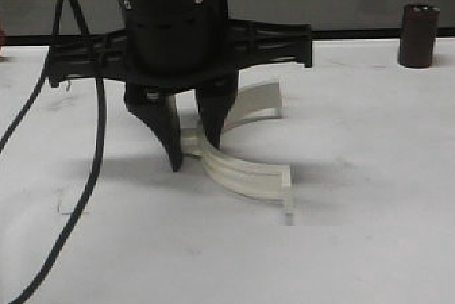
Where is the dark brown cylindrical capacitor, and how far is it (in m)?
(420, 22), 0.574 m
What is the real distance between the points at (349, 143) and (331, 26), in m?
0.215
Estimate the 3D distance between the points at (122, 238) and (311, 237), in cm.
10.8
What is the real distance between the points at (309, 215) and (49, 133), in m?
0.210
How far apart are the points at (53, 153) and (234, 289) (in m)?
0.185
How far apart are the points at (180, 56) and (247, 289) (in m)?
0.131
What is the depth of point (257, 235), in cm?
38.2
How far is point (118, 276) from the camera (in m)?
0.352
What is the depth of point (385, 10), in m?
0.656
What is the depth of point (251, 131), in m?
0.496
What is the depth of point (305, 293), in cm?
33.8
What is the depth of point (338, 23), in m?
0.660
